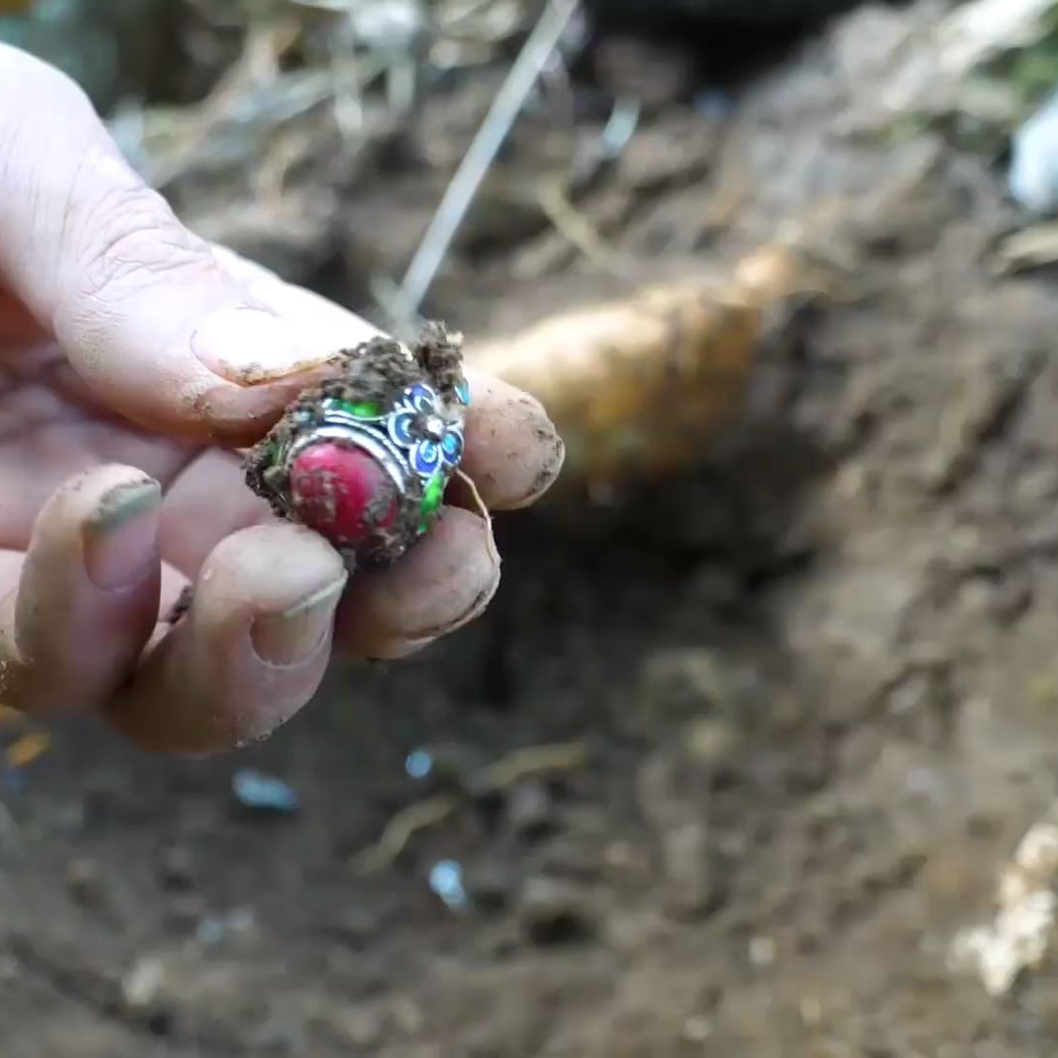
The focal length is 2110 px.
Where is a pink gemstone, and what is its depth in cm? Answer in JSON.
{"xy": [342, 493], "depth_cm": 26.5}
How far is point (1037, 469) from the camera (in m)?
0.42
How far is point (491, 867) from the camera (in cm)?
40.5
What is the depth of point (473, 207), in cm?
50.3
